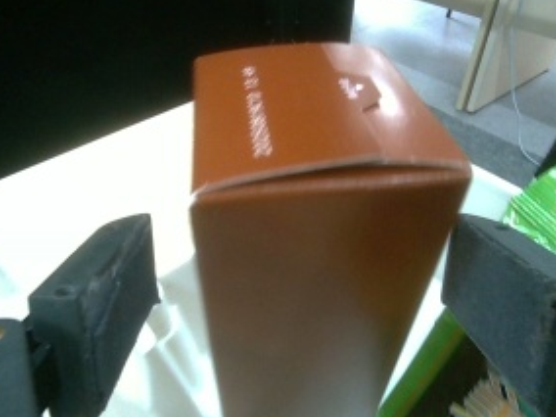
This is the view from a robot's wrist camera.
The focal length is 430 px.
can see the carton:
yes
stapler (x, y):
not in frame
